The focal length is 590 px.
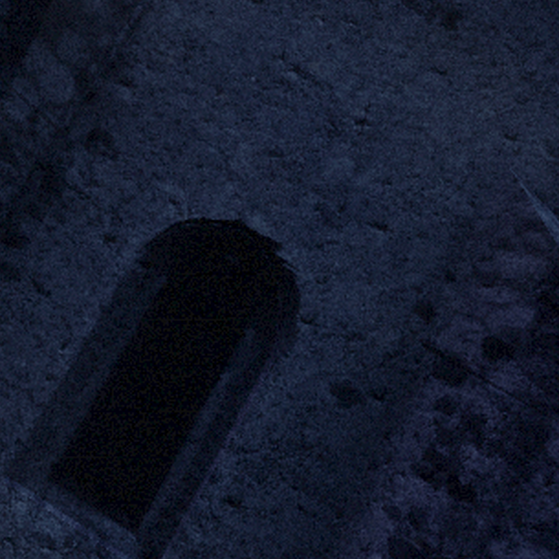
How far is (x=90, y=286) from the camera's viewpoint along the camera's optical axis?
331cm

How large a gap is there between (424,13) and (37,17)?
2433mm

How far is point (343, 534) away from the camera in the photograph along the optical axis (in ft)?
11.2

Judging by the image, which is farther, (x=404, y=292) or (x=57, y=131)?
(x=404, y=292)

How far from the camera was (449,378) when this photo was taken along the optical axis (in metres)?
3.40

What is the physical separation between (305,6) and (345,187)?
1.21m

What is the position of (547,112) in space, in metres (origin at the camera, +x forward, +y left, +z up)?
(3.89, -1.63, 1.06)

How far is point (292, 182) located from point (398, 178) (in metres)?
0.65

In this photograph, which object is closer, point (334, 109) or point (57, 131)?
point (57, 131)

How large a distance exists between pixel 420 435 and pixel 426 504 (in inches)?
13.8

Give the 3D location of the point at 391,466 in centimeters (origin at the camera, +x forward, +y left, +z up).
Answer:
(339, -57, -98)

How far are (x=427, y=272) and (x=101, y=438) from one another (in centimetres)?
214

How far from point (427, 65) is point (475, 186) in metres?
0.82

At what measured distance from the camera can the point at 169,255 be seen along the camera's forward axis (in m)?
3.52

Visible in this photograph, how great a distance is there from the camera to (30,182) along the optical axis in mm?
3289

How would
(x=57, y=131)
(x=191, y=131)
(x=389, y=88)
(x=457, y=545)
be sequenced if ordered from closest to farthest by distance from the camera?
1. (x=457, y=545)
2. (x=57, y=131)
3. (x=191, y=131)
4. (x=389, y=88)

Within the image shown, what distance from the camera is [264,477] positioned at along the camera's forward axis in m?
3.40

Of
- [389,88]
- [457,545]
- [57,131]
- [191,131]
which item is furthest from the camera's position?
[389,88]

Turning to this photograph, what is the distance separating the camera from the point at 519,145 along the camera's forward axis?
3.84 m

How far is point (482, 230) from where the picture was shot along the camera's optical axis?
12.1 feet

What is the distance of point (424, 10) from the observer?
3.82 metres

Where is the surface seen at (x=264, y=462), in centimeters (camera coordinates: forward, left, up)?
(340, 10, -101)

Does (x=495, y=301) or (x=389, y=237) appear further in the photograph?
(x=389, y=237)
